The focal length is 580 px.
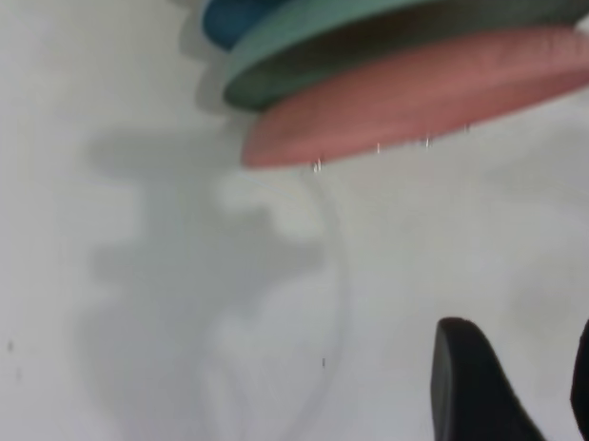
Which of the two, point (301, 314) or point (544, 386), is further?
point (301, 314)

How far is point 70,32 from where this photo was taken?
1.283ft

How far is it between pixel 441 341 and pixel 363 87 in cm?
15.9

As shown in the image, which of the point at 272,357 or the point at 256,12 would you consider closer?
the point at 256,12

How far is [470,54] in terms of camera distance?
0.235 meters

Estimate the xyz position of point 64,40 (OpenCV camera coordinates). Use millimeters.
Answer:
(-151, -119, 391)

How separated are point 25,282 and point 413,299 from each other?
0.897 feet

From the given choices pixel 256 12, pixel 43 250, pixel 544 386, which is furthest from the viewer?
pixel 43 250

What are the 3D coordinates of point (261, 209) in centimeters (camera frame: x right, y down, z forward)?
(-2.4, -0.8, 41.6)

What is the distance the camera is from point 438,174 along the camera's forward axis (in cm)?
43.1

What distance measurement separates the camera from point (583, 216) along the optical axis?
17.66 inches

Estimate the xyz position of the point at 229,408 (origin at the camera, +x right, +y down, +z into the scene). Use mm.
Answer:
(-47, 136, 423)

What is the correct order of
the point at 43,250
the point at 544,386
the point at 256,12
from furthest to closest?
the point at 43,250 → the point at 256,12 → the point at 544,386

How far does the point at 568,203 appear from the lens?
1.464 feet

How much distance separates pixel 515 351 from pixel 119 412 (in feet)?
0.974

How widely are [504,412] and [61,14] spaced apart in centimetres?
38.8

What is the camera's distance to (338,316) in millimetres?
428

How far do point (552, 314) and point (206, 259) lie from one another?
267mm

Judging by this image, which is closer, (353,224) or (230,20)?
(230,20)

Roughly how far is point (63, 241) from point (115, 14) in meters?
0.156

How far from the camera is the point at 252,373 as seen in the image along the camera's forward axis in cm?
42.3

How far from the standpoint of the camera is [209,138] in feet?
1.337

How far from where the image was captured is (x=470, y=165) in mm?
434
